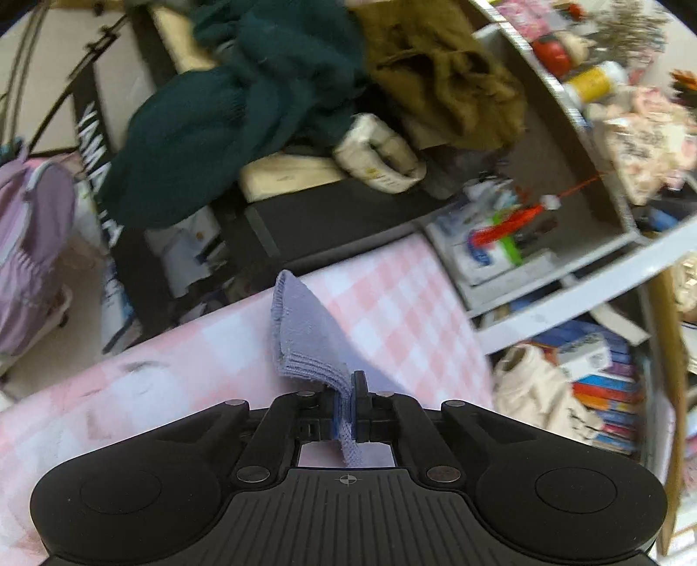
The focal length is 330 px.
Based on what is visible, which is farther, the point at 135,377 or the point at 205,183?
the point at 205,183

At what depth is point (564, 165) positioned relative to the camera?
535mm

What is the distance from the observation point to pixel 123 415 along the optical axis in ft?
0.312

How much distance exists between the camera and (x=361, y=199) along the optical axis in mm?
261

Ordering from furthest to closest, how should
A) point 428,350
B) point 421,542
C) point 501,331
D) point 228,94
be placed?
point 501,331, point 428,350, point 228,94, point 421,542

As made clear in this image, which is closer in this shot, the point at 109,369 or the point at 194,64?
the point at 109,369

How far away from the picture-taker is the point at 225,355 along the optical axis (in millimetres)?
143

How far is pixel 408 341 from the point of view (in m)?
0.283

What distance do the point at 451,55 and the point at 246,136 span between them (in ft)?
0.658

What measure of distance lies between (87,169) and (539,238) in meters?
0.938

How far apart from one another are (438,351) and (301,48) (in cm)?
30.0

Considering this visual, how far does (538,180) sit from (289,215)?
585 millimetres

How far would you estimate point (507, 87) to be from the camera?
273 millimetres

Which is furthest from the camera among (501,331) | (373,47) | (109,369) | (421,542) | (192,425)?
(501,331)

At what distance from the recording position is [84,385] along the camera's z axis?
0.087 meters

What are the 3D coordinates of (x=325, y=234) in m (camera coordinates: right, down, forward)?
(-0.017, -0.047, 0.227)

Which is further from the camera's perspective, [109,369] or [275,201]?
[275,201]

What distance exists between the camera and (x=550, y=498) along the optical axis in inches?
1.78

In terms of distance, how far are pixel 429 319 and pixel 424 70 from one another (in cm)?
25.1

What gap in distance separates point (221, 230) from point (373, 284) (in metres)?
0.133

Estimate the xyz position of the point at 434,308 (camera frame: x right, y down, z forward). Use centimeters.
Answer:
(9.8, 0.9, 36.7)

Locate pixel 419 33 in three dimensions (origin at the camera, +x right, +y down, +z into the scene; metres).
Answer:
(0.063, -0.244, 0.217)

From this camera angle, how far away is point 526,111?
1.765 ft
